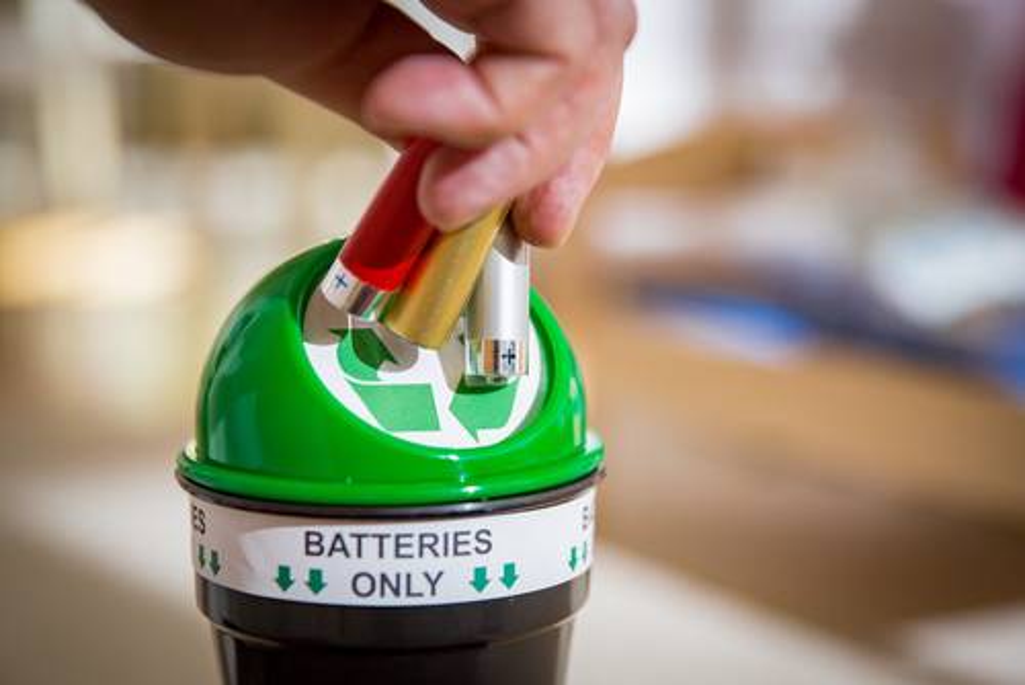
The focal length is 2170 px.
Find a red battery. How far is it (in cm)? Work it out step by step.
Pixel: (382, 240)
Edge pixels: (349, 312), (429, 142)
Span in pixels = √((429 − 349)² + (312 − 142)²) = 188 px
Physical span ≈ 4.1 cm
Distance = focal length × physical span ÷ span in pixels = 2170 × 4.1 ÷ 188 = 47.3 cm
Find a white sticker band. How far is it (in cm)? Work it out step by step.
Pixel: (392, 554)
Edge pixels: (195, 558), (593, 550)
Span in pixels = √((593 − 195)² + (558 − 550)²) = 398 px
Physical span ≈ 9.0 cm
Distance = focal length × physical span ÷ span in pixels = 2170 × 9.0 ÷ 398 = 49.1 cm
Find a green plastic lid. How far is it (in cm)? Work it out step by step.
Pixel: (376, 411)
Edge pixels: (199, 390), (597, 439)
Span in pixels = √((597 − 199)² + (439 − 390)²) = 401 px
Physical span ≈ 9.2 cm
Distance = focal length × physical span ÷ span in pixels = 2170 × 9.2 ÷ 401 = 49.8 cm
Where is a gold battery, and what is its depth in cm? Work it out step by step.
Pixel: (443, 281)
Edge pixels: (404, 337), (503, 206)
Span in pixels = √((503 − 404)² + (337 − 206)²) = 164 px
Physical span ≈ 3.6 cm
Distance = focal length × physical span ÷ span in pixels = 2170 × 3.6 ÷ 164 = 47.6 cm
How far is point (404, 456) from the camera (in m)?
0.484
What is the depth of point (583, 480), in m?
0.508
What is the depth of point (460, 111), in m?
0.433
